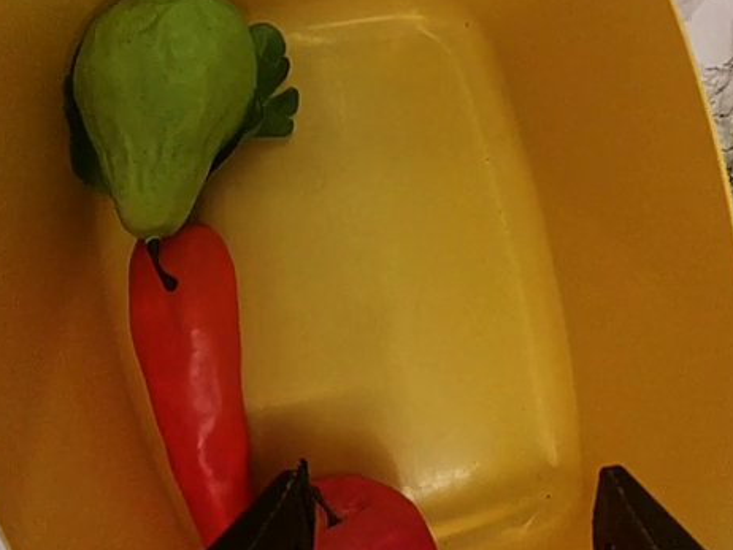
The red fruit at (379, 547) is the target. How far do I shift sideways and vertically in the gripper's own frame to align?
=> It's 0.024 metres left and 0.083 metres down.
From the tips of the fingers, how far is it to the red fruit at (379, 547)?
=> Around 0.094 metres to the red fruit at (379, 547).
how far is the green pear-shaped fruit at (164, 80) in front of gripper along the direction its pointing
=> I'd say 0.089 metres.
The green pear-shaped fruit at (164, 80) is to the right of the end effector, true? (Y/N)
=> N
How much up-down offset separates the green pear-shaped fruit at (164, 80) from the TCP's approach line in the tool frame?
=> Jog 0.065 metres up.
